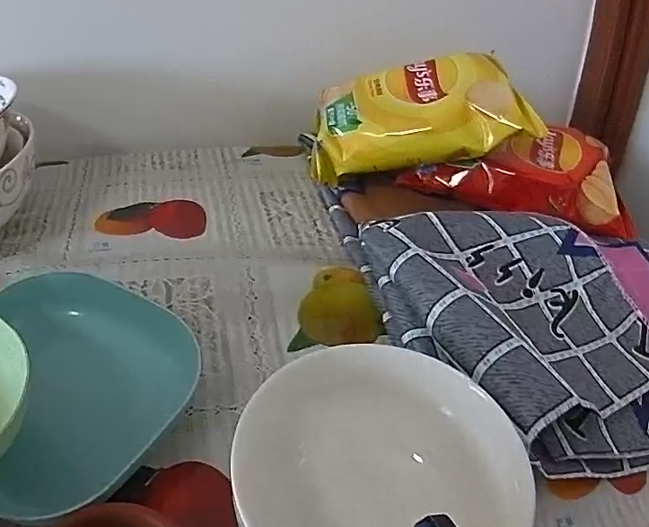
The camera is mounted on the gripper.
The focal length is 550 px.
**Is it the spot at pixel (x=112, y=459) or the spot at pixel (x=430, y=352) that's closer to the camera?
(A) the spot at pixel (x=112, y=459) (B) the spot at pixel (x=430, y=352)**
A

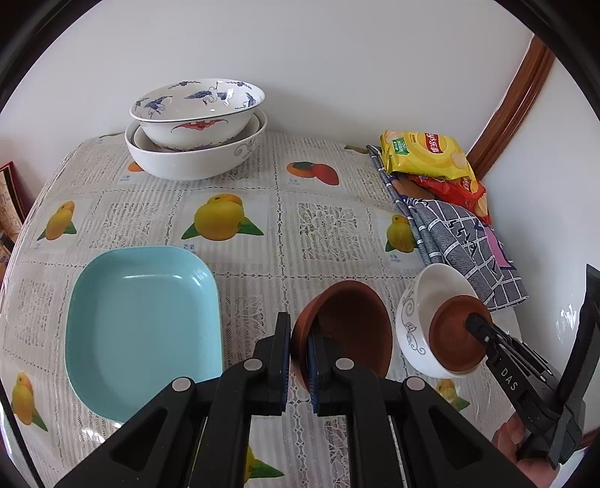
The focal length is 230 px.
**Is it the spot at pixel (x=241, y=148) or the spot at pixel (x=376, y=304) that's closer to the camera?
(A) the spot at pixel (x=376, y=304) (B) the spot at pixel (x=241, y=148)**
A

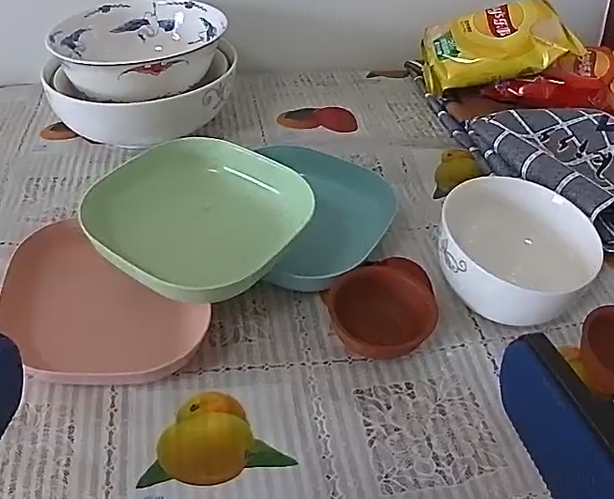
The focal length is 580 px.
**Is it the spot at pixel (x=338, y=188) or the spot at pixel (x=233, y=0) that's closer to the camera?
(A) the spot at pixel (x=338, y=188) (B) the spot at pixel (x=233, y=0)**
A

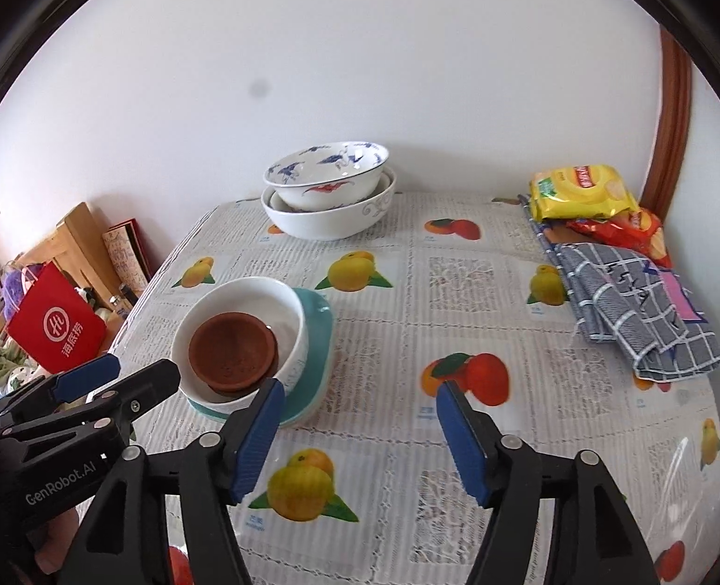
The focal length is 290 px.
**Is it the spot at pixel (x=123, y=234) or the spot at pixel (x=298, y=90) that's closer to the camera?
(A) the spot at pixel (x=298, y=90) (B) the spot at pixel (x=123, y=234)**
A

